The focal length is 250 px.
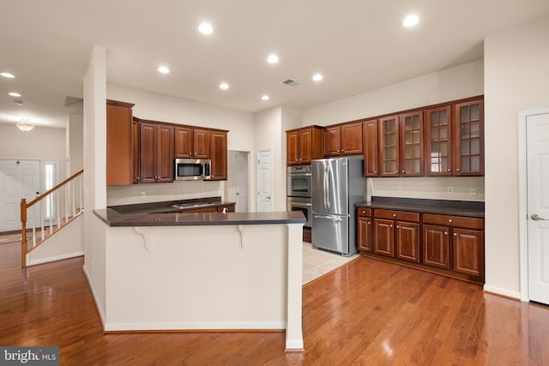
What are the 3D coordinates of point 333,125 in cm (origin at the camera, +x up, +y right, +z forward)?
(118, 121, 523)

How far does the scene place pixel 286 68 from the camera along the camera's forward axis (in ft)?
12.7

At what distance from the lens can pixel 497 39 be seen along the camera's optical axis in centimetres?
300

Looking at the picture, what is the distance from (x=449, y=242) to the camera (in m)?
3.52

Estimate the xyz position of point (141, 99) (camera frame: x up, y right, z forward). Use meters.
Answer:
(1.55, -2.49, 4.75)

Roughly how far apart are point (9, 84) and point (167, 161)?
115 inches

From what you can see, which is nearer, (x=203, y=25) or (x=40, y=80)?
(x=203, y=25)

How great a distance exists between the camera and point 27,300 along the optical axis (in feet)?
9.71

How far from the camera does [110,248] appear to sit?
2.30 metres

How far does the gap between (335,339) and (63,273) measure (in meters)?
4.04

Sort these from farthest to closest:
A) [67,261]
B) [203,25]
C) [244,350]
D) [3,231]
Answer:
[3,231]
[67,261]
[203,25]
[244,350]

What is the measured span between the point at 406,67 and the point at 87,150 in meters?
4.82

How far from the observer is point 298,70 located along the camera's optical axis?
396 cm

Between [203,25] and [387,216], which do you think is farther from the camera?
[387,216]

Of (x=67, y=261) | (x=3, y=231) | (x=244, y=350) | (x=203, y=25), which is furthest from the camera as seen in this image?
(x=3, y=231)

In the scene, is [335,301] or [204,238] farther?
[335,301]

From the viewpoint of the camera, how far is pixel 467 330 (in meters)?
2.32

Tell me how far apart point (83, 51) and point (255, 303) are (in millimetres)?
3688

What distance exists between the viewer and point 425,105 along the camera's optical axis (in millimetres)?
4223

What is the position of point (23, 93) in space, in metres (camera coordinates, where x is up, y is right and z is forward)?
(1.71, -4.75, 4.82)

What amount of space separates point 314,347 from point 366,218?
9.04 feet

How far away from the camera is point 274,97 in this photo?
5.22 meters

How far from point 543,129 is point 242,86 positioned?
13.4 ft
